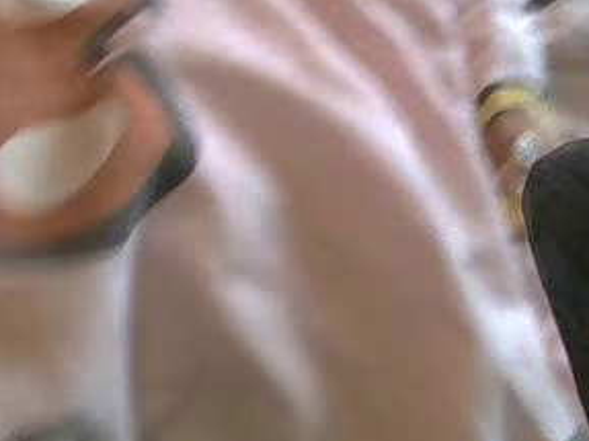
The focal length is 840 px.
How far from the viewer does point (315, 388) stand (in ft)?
0.799

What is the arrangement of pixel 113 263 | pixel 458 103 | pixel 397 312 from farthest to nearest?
pixel 458 103 → pixel 397 312 → pixel 113 263

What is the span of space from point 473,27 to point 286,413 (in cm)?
20.9

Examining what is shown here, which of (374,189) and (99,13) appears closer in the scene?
(374,189)

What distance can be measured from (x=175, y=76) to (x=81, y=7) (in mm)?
62

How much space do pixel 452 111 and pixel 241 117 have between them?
10.8 centimetres

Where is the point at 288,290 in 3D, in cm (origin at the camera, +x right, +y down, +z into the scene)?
(-0.3, 2.0, 24.6)

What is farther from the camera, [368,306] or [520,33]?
[520,33]

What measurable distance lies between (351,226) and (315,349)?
1.53 inches

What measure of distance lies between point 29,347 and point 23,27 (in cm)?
13.6

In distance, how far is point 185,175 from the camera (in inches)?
9.41

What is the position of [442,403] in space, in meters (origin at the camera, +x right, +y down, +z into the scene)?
(0.040, 0.050, 0.242)

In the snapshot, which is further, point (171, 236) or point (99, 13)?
point (99, 13)

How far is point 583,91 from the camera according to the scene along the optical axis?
0.407m

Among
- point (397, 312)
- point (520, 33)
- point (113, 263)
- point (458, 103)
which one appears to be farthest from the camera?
point (520, 33)

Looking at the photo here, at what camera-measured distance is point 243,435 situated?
0.788 feet

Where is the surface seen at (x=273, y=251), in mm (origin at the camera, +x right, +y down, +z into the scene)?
(-7, 9, 248)

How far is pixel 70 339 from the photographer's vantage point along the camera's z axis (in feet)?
0.680

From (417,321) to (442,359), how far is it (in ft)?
0.041

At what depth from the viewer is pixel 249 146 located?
25.8 centimetres

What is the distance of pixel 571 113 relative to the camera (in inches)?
15.79

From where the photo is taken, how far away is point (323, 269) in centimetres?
25.1

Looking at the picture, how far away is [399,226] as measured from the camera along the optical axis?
0.845ft
